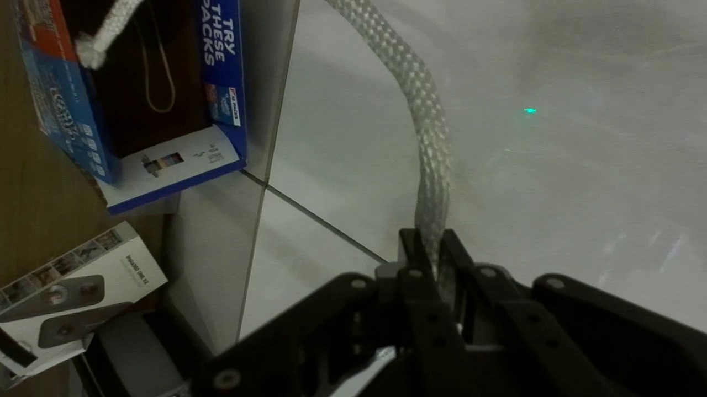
**Tell me the distance between the camera and the surface at (546,213). Use cm.**
About 30.1 cm.

**Which object lies further away from the lens, the surface at (543,205) or the surface at (210,49)?**
The surface at (210,49).

**hey which is further back, the surface at (533,105) or the surface at (168,237)**
The surface at (168,237).

**Is the surface at (522,141) nearer than 50 cm to the camera or not? Answer yes or no.**
Yes.

**For the log: distance between the surface at (210,49) and the surface at (352,112)? Use cm.**
About 19.1 cm.

